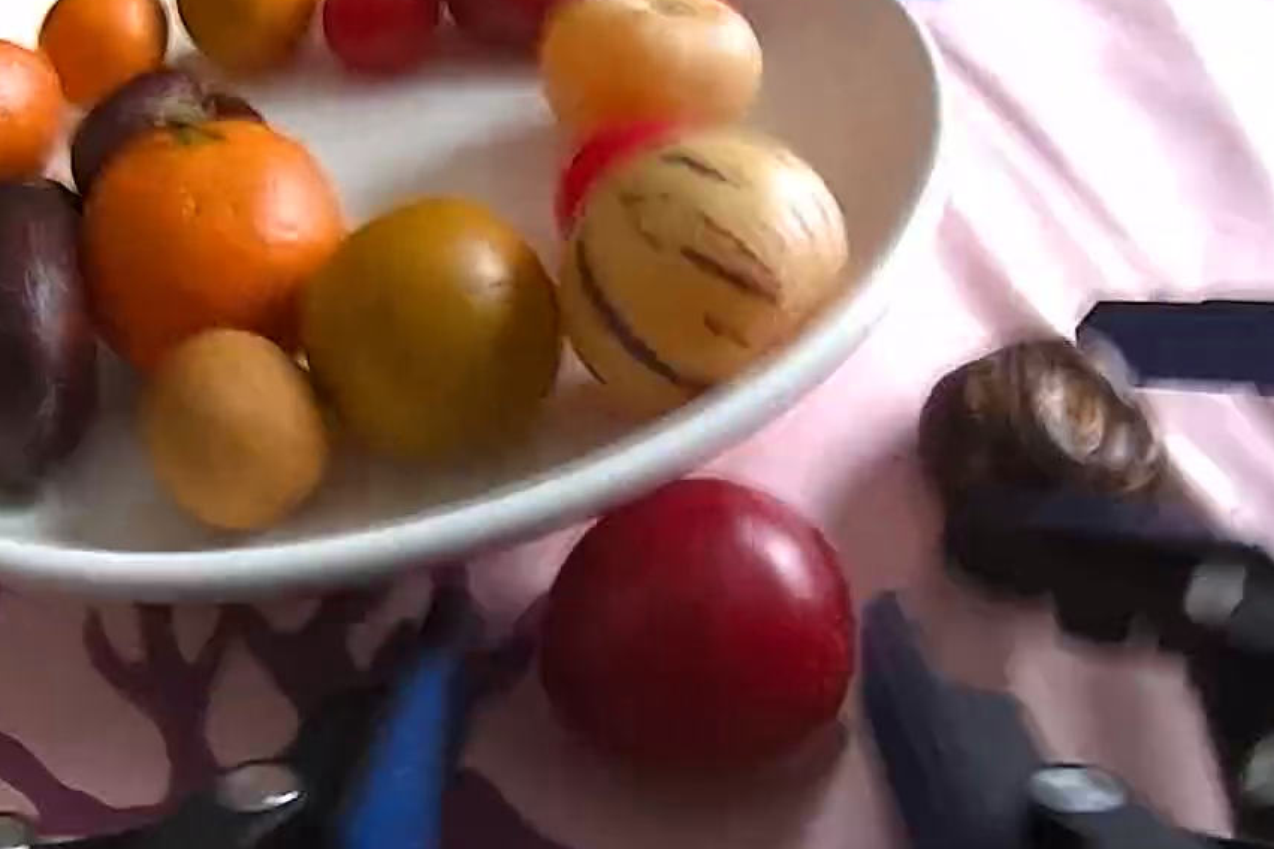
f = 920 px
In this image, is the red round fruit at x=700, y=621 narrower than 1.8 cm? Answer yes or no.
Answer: no
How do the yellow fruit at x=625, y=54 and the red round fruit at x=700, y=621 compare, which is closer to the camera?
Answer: the red round fruit
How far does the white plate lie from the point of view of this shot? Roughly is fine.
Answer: 19 cm
